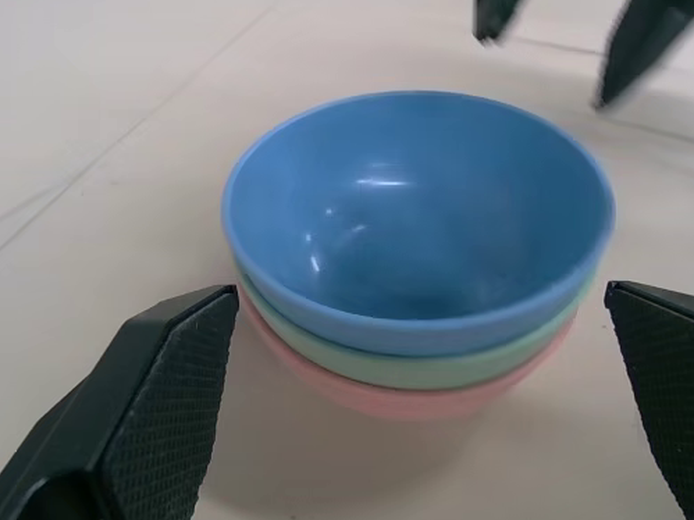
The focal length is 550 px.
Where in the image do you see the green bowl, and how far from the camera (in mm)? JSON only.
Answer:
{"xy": [484, 360], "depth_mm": 157}

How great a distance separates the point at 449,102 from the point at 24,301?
214mm

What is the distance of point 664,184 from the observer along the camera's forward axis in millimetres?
290

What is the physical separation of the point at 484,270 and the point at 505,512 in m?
0.09

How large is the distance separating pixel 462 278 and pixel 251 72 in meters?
0.24

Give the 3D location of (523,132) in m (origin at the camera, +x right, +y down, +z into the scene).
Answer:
(0.070, -0.051, 0.214)

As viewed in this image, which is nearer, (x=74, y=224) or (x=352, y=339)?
(x=352, y=339)

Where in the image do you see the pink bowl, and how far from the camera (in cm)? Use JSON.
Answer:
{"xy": [402, 398], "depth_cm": 16.6}

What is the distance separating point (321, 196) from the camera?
235 mm

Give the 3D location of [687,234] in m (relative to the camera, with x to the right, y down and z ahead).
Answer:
(0.169, -0.013, 0.263)

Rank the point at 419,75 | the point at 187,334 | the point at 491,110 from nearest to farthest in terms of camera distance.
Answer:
the point at 187,334 → the point at 491,110 → the point at 419,75

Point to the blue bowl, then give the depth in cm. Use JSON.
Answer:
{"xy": [419, 217], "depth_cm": 24.2}

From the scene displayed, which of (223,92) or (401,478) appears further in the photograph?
(223,92)

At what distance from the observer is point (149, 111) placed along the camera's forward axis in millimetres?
365

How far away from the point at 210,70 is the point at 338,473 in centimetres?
31.2

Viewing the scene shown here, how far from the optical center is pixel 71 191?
315 millimetres

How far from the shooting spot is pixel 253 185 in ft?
0.67

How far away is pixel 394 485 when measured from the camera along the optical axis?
0.18 metres

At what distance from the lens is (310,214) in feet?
0.76

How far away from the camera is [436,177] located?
0.788ft
